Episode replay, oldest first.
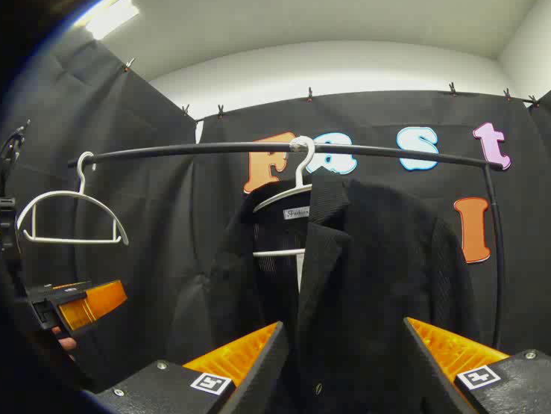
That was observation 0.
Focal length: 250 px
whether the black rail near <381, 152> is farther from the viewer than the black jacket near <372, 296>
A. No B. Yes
B
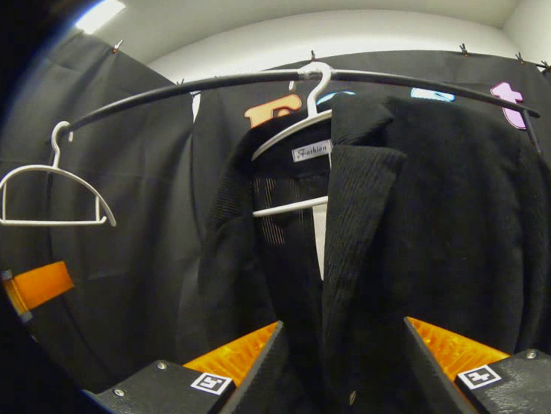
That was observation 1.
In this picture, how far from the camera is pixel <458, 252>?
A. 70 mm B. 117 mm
B
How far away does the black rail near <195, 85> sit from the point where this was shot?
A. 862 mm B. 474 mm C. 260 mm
C
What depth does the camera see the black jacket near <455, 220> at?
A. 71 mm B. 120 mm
B
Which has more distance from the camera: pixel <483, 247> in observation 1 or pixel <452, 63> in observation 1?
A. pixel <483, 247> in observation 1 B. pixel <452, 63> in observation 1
B
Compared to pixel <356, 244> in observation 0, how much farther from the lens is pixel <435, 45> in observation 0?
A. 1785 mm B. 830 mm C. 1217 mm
C
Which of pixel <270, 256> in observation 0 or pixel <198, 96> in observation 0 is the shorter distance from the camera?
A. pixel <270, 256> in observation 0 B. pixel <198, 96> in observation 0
A
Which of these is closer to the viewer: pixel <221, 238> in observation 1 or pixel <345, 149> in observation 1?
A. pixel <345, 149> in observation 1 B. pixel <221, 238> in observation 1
A
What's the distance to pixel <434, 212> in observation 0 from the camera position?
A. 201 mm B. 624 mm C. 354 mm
A
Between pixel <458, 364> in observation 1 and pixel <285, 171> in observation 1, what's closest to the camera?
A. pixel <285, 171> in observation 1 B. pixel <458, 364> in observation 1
B
